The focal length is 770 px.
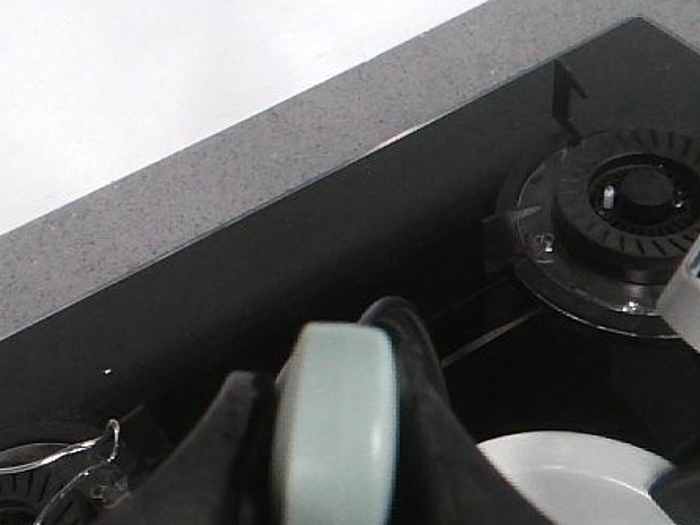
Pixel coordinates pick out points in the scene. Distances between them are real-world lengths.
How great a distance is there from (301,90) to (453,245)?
218 mm

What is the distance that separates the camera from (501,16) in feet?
2.221

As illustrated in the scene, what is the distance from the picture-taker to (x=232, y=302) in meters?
0.519

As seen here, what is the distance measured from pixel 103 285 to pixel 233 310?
0.338 feet

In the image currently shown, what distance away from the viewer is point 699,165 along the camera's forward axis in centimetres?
48.9

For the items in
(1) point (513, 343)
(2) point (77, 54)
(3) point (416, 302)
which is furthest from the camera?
(2) point (77, 54)

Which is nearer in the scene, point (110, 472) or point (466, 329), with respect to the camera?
point (110, 472)

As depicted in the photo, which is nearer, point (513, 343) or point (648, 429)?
point (648, 429)

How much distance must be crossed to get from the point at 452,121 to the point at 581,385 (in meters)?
0.245

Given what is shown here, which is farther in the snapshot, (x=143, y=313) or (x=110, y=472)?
(x=143, y=313)

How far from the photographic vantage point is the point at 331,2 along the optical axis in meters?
0.606

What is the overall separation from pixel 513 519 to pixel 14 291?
54.3 centimetres

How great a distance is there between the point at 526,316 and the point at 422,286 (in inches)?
2.71

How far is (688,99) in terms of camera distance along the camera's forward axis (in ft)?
1.883

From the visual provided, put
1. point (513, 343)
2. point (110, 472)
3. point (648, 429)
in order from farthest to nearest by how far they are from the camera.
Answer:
point (513, 343) → point (648, 429) → point (110, 472)

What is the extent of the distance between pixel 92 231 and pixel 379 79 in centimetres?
26.4

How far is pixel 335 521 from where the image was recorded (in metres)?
0.091

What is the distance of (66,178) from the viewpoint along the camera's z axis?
0.589 m

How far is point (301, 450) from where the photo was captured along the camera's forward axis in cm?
9.2

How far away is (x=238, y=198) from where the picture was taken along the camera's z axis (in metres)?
0.582

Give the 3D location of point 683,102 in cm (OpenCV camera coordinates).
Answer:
(24.5, -11.7, 57.3)

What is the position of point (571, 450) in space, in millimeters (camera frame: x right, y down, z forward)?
(94, 80, 330)

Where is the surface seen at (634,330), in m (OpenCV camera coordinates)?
(0.163, 0.039, 0.447)
